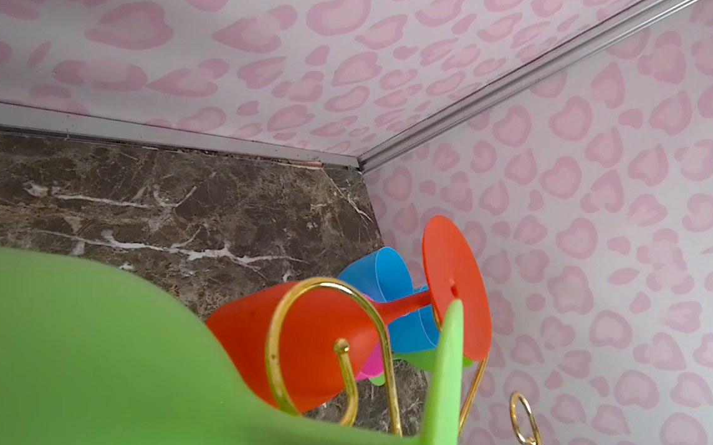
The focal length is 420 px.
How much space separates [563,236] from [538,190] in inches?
3.70

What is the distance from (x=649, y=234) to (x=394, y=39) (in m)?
0.529

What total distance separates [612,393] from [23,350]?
2.814 ft

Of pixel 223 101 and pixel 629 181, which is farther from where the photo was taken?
pixel 629 181

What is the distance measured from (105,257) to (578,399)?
0.784 m

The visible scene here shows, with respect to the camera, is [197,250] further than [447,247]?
Yes

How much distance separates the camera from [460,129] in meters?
0.833

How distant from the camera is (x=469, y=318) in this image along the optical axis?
8.65 inches

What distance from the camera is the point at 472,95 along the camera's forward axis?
30.93 inches

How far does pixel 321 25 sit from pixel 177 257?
0.284m

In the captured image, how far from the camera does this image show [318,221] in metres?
0.711

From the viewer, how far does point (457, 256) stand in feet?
0.764

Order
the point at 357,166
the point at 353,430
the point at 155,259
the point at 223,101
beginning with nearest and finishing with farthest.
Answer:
the point at 353,430 < the point at 155,259 < the point at 223,101 < the point at 357,166

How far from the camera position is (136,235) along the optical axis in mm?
467

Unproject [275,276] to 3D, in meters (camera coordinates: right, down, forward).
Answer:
(-0.108, 0.071, 0.595)

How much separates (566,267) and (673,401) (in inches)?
11.16

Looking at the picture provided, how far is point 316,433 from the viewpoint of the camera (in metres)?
0.106

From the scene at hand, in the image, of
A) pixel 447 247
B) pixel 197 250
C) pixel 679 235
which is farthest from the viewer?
pixel 679 235

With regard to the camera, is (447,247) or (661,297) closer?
(447,247)

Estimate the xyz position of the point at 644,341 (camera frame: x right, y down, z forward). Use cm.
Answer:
(51.6, 19.9, 67.3)

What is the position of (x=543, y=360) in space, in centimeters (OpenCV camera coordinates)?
(37.1, 25.6, 77.0)

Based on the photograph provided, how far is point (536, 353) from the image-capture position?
0.775 m

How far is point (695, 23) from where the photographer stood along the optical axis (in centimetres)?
61.2
